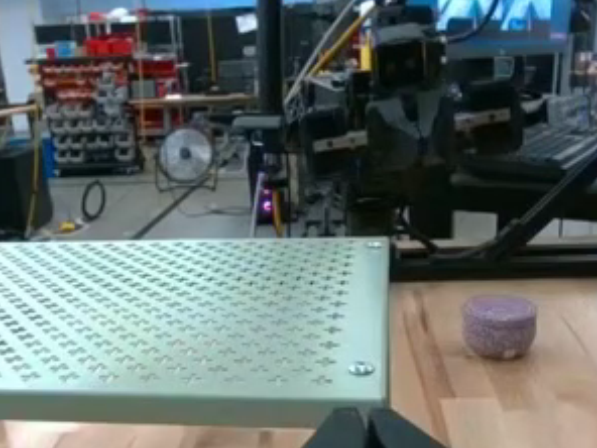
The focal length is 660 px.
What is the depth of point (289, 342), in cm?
23.9
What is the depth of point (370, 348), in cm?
23.3
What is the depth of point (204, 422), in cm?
21.3
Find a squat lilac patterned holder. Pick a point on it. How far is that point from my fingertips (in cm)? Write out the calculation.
Where the fingertips would meet: pixel (366, 437), depth ≈ 11.0 cm
Squat lilac patterned holder: pixel (499, 317), depth ≈ 55.3 cm
Forward = object depth − fingertip depth = 55.3 − 11.0 = 44.3 cm
Right of the fingertips ≈ 15.3 cm
Down from the fingertips ≈ -2.3 cm
Distance = √(forward² + right² + down²) = √(44.3² + 15.3² + (-2.3)²) = 46.9 cm
